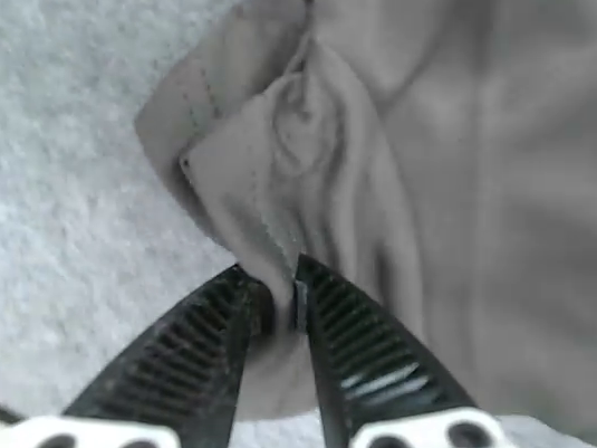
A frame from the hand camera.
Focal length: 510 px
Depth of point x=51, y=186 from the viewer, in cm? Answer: 15.3
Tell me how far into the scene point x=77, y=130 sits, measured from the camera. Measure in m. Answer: 0.140
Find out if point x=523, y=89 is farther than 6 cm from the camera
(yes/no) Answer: Yes
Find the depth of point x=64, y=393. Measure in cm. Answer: 21.6
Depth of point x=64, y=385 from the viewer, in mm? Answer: 212
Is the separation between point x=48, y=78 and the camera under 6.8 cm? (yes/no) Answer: No
